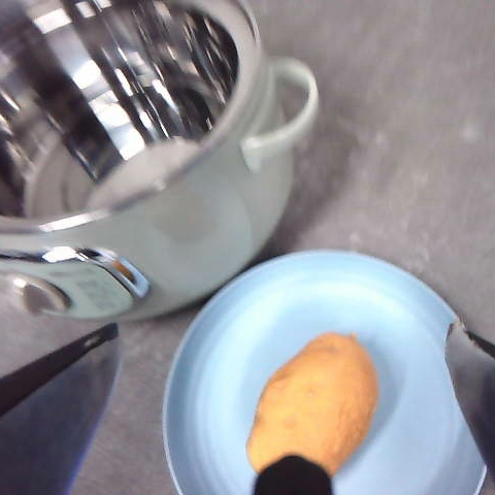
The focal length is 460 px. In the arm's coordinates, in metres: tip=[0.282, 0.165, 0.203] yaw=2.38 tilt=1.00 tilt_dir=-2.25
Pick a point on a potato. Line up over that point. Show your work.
Potato: pixel (318, 403)
Spot straight below the gripper: (314, 446)
Error right in the picture ≈ 0.003 m
Error up in the picture ≈ 0.020 m
Picture right, in the arm's axes = (cos(yaw), sin(yaw)) = (cos(2.38), sin(2.38)) = (-0.724, 0.690)
Picture up, in the arm's axes = (-sin(yaw), cos(yaw)) = (-0.690, -0.724)
Move = error right · picture right + error up · picture up = 0.003 · (-0.724, 0.690) + 0.020 · (-0.690, -0.724) = (-0.016, -0.012) m
Goal = tip + move = (0.282, 0.165) + (-0.016, -0.012) = (0.266, 0.153) m
Length of the move = √((-0.016)² + (-0.012)²) = 0.02000 m
Lined up to begin with (within 0.02 m)? 0.02000 ≥ 0.02, so no
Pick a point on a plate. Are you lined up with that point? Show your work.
Plate: pixel (248, 341)
Spot straight below the gripper: (314, 446)
Error right in the picture ≈ -0.048 m
Error up in the picture ≈ 0.081 m
Picture right, in the arm's axes = (cos(yaw), sin(yaw)) = (cos(2.38), sin(2.38)) = (-0.724, 0.690)
Picture up, in the arm's axes = (-sin(yaw), cos(yaw)) = (-0.690, -0.724)
Move = error right · picture right + error up · picture up = -0.048 · (-0.724, 0.690) + 0.081 · (-0.690, -0.724) = (-0.021, -0.092) m
Goal = tip + move = (0.282, 0.165) + (-0.021, -0.092) = (0.261, 0.073) m
Length of the move = √((-0.021)² + (-0.092)²) = 0.094 m
Lined up (within 0.02 m)? 0.094 ≥ 0.02, so no
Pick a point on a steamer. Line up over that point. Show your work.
Steamer: pixel (103, 124)
Spot straight below the gripper: (314, 446)
Error right in the picture ≈ -0.170 m
Error up in the picture ≈ 0.258 m
Picture right, in the arm's axes = (cos(yaw), sin(yaw)) = (cos(2.38), sin(2.38)) = (-0.724, 0.690)
Picture up, in the arm's axes = (-sin(yaw), cos(yaw)) = (-0.690, -0.724)
Move = error right · picture right + error up · picture up = -0.170 · (-0.724, 0.690) + 0.258 · (-0.690, -0.724) = (-0.055, -0.304) m
Goal = tip + move = (0.282, 0.165) + (-0.055, -0.304) = (0.227, -0.139) m
Length of the move = √((-0.055)² + (-0.304)²) = 0.309 m
Lined up to begin with (within 0.02 m)? 0.309 ≥ 0.02, so no
